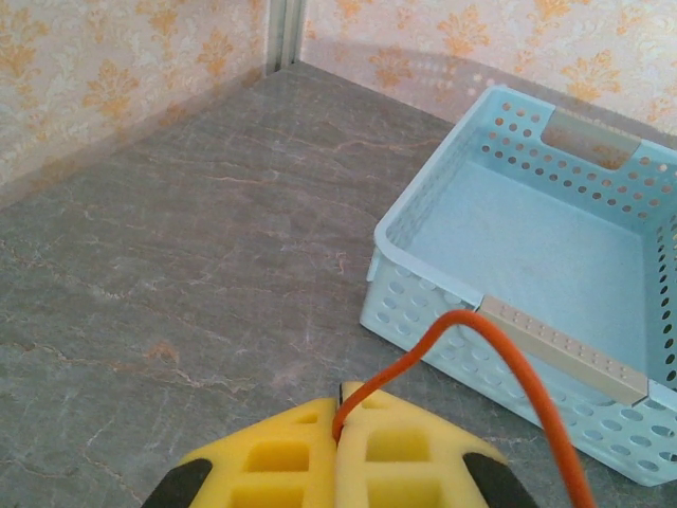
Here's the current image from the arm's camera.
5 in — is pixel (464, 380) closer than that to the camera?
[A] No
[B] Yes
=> A
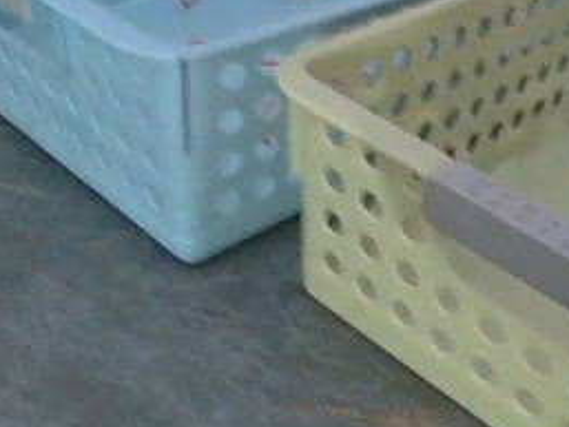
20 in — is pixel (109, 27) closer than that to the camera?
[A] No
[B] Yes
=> B
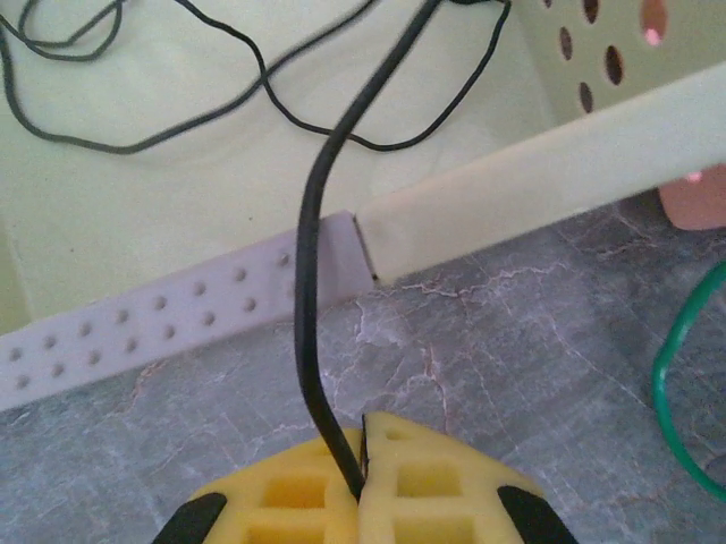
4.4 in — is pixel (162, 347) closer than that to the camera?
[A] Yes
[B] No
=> A
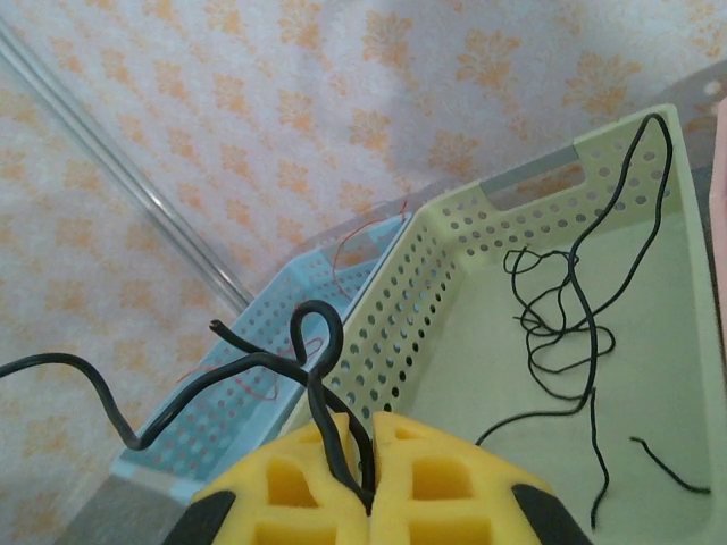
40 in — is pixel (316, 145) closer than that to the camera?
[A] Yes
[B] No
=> A
